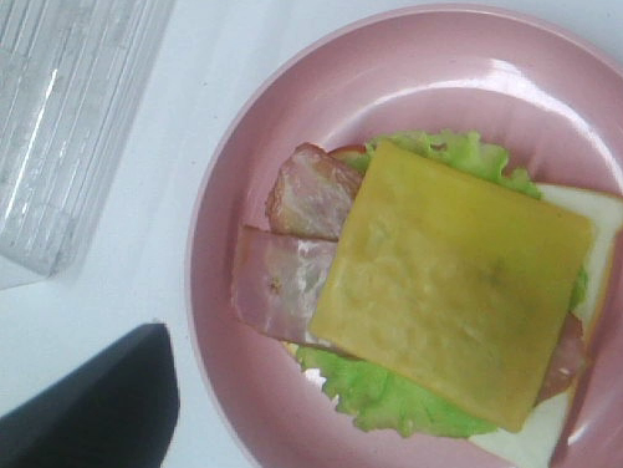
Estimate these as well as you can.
the yellow cheese square at <455, 266> left-right relation to gripper: right
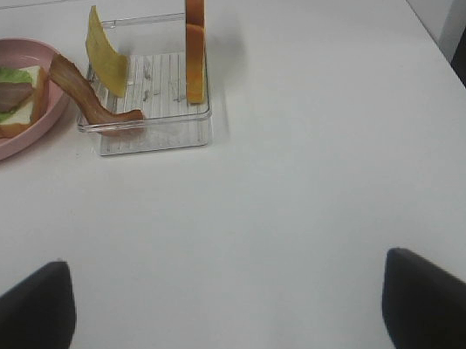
the top bread slice at <32, 108> left-right relation to gripper: left
